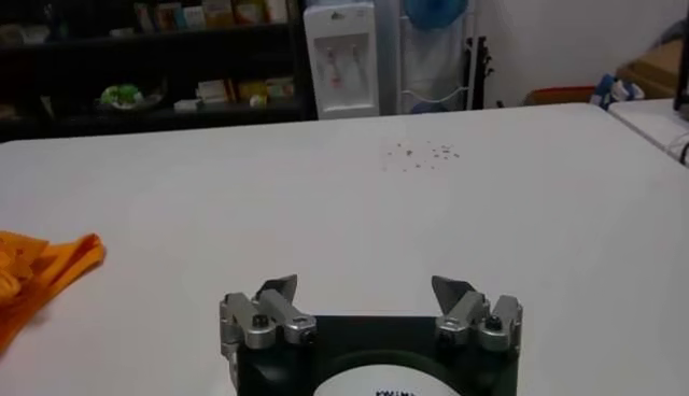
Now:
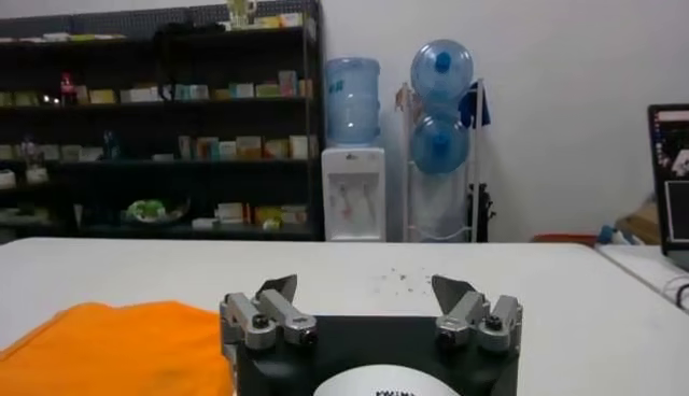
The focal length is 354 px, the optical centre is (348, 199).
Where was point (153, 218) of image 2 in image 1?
[131, 105]
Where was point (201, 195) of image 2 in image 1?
[177, 74]
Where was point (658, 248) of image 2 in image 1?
[670, 101]
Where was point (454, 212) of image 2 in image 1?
[450, 71]
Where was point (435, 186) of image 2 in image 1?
[430, 44]
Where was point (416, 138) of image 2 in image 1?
out of view
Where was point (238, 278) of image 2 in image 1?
[242, 167]
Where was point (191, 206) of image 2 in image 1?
[168, 87]
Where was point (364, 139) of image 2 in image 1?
out of view
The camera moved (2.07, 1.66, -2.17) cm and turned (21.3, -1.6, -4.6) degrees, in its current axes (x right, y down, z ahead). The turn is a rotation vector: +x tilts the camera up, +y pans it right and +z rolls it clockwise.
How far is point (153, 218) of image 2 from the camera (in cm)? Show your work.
Same point in image 1: (131, 105)
Lens distortion: small
Corrected for the turn = (131, 105) rotated by (-21.3, 1.6, 4.6) degrees = (154, 223)
Shift in y = 223 - 218 = 5 px, too small to triangulate
Depth by eye ~ 193.4 cm
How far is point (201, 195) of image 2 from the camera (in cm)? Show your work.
Same point in image 1: (177, 74)
Lens distortion: small
Corrected for the turn = (177, 74) rotated by (-21.3, 1.6, 4.6) degrees = (204, 199)
Shift in y = 199 - 195 = 4 px, too small to triangulate
Depth by eye ~ 214.5 cm
